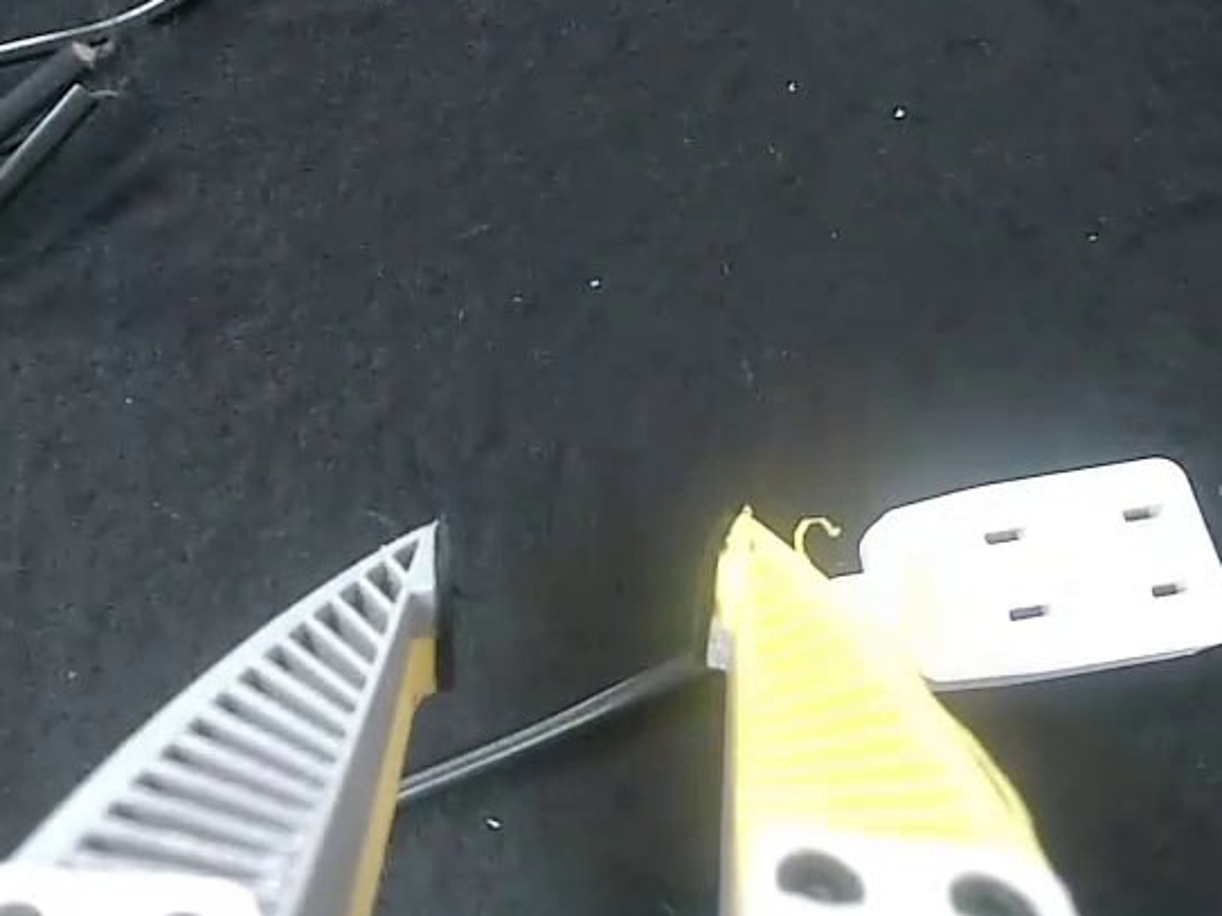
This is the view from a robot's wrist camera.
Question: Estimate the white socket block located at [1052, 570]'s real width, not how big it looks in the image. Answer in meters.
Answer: 0.031 meters

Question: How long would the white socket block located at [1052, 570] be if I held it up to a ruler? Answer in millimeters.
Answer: 49 millimeters

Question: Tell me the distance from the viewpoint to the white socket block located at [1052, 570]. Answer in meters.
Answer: 0.158 meters

